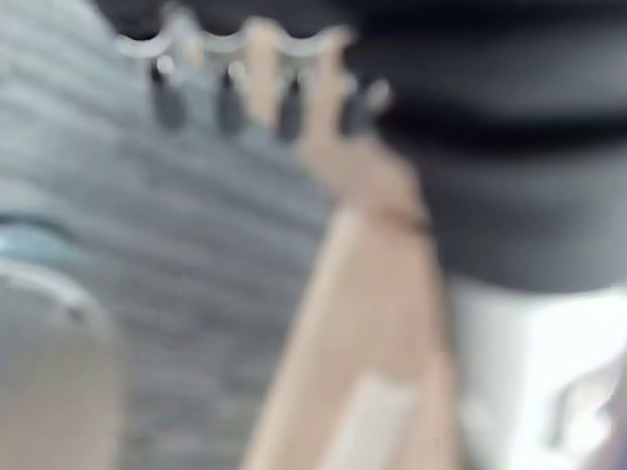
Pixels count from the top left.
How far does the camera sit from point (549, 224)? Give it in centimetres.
9.4 cm
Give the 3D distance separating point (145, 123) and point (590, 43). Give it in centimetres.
55.4 cm
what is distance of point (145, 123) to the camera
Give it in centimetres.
54.2 cm
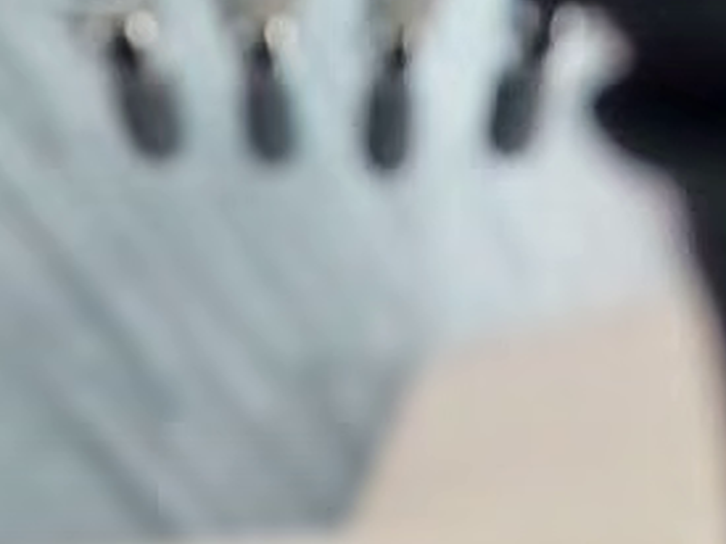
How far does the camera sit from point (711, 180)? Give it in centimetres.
6.6 cm
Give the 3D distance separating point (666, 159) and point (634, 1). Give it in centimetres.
1.2 cm
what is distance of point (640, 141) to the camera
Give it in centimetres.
7.1 cm
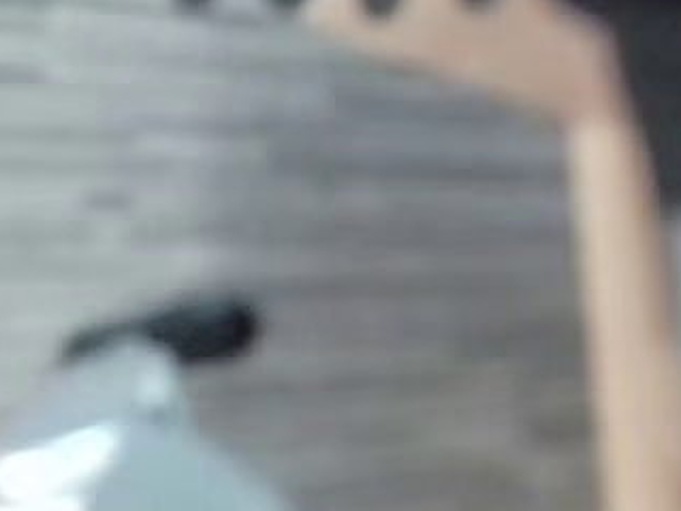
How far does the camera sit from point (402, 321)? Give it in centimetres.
69.9 cm
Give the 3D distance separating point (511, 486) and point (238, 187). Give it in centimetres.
43.7 cm
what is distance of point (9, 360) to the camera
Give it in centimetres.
58.1 cm
